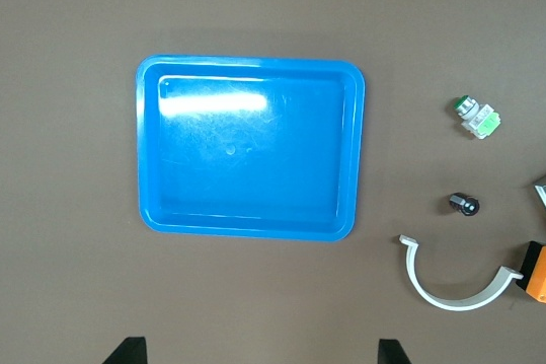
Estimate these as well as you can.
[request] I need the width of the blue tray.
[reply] Just about 32.9cm.
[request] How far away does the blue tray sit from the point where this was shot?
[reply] Depth: 60.4cm.
